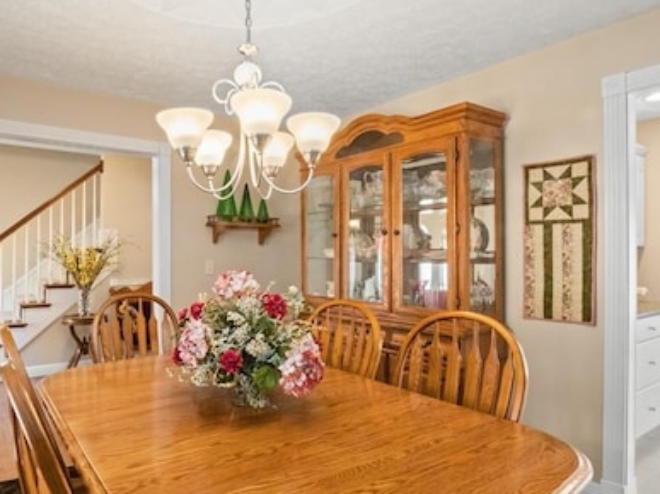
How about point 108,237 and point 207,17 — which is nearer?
point 207,17

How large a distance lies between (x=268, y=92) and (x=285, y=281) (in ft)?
9.04

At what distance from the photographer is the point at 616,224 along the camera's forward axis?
8.47 ft

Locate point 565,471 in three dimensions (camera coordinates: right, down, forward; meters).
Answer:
(0.50, 0.50, 1.11)

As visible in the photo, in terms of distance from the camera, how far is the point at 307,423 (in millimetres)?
1315

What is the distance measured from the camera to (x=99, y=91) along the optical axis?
2.93 metres

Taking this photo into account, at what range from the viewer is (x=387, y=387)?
171 cm

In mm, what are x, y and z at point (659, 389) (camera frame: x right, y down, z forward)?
(2167, 982, 3580)

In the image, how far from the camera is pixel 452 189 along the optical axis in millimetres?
2771

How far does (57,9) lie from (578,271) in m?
2.86

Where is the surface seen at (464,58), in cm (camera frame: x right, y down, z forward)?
(73, -107, 292)

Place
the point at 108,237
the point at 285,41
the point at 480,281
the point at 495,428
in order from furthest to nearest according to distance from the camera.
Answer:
the point at 108,237
the point at 480,281
the point at 285,41
the point at 495,428

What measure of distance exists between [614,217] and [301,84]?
1881 millimetres

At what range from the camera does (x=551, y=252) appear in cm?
279

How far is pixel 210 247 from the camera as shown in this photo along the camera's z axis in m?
3.60

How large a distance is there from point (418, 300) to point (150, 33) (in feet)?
6.91

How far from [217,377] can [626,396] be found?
211 cm

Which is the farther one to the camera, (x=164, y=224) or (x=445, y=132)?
(x=164, y=224)

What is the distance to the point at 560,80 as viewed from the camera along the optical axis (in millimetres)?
2813

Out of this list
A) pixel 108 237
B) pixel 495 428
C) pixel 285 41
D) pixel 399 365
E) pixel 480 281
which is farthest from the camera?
pixel 108 237

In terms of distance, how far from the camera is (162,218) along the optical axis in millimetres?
3304

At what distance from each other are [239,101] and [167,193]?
2.00 metres

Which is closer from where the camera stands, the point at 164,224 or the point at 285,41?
the point at 285,41
